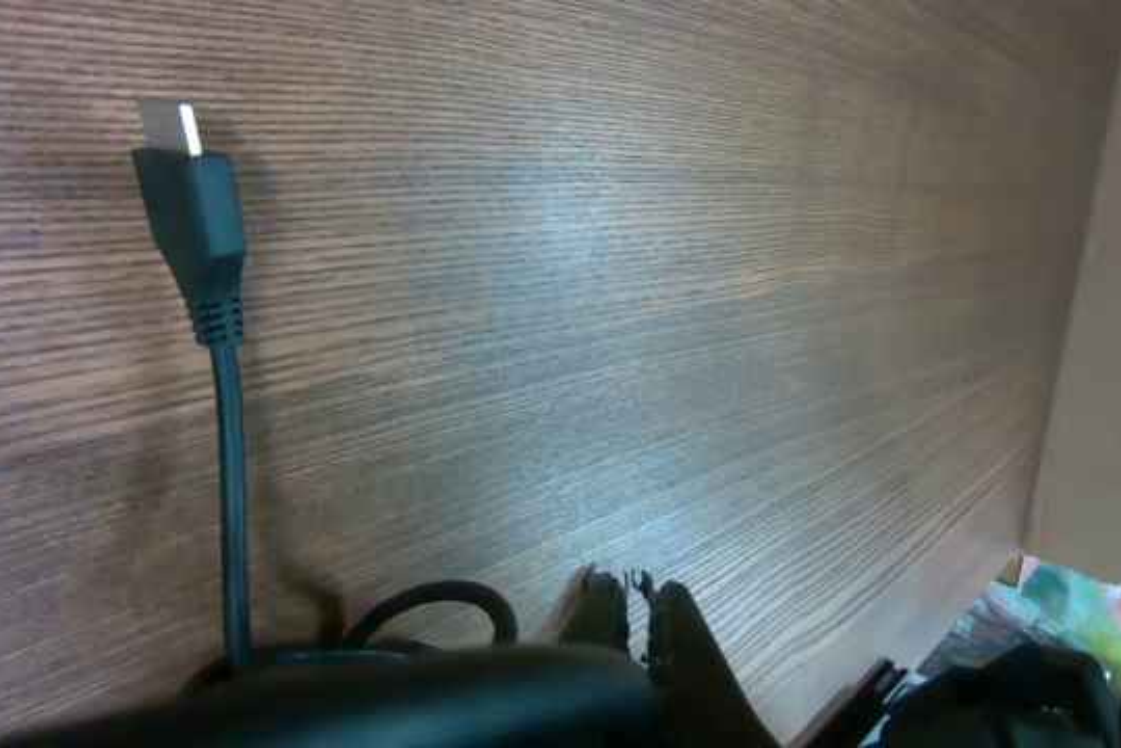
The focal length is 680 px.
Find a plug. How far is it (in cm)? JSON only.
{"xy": [187, 177], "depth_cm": 13.1}
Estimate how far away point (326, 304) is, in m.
0.18
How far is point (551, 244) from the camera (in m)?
0.23
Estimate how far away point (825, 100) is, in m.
0.33
